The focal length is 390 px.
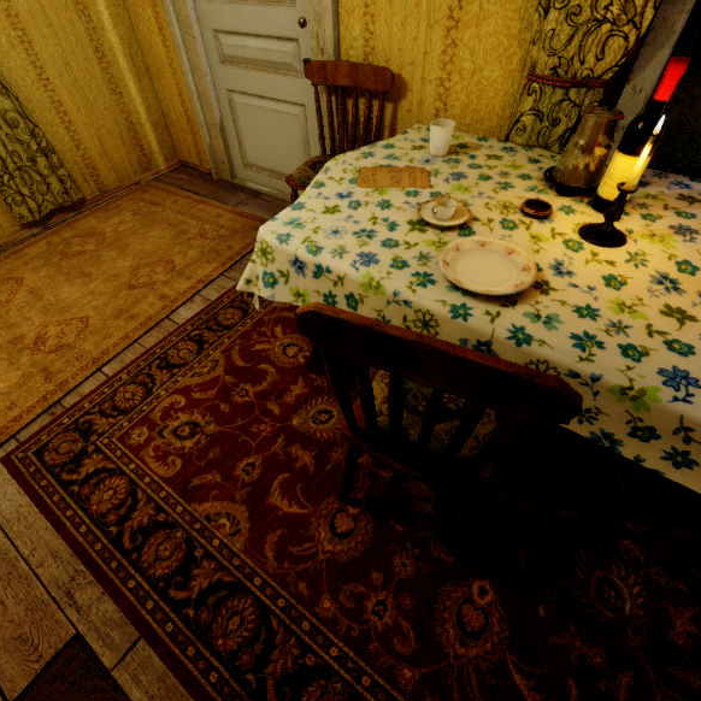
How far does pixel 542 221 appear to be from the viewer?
142 centimetres

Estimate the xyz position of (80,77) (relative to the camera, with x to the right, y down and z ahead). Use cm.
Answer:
(-211, -213, 289)

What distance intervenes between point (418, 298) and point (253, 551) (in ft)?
3.79

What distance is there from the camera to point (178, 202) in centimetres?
333

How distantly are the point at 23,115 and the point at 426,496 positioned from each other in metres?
3.64

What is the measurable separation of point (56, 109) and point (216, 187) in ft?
4.11

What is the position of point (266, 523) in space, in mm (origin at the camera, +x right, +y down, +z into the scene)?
(-342, 698, 1583)

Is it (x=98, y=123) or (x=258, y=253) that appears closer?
(x=258, y=253)

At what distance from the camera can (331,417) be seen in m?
1.90

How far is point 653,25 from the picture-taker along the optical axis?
1466mm

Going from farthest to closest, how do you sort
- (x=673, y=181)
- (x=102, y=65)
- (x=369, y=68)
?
(x=102, y=65) → (x=369, y=68) → (x=673, y=181)

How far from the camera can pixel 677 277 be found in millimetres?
1193

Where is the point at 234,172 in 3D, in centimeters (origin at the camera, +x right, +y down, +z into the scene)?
(-110, -168, 355)

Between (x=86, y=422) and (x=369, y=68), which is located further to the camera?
(x=369, y=68)

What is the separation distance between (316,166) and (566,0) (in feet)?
4.65

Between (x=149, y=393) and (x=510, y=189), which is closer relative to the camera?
(x=510, y=189)

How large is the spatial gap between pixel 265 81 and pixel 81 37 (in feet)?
4.85

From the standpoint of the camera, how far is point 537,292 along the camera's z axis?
1.17 meters

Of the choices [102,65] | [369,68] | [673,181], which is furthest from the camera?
[102,65]

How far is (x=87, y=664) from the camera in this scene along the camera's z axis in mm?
1331

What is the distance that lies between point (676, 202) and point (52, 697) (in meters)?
2.80

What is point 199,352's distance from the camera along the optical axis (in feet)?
7.19

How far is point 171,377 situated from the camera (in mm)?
2076
